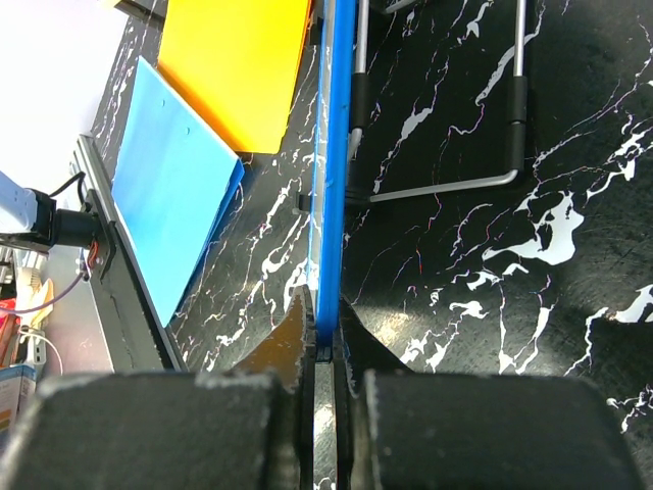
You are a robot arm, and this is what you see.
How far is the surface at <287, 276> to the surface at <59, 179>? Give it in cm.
That's roughly 86.0 centimetres.
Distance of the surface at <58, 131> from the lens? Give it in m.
That's 0.865 metres.
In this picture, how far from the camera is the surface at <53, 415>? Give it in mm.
31 millimetres or so.
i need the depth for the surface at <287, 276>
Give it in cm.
Approximately 36.2 centimetres.
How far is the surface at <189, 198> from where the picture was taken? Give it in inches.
The surface at <189, 198> sits about 19.0 inches away.
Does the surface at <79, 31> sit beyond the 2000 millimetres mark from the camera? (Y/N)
N
